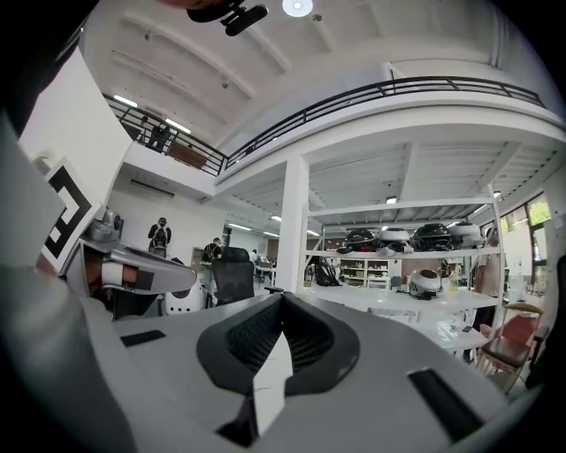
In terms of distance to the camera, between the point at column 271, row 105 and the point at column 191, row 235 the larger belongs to the point at column 191, row 235.
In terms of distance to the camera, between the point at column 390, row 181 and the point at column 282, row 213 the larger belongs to the point at column 390, row 181.
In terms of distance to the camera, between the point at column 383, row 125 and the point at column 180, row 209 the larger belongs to the point at column 180, row 209.
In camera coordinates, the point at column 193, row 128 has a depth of 4.40 metres.
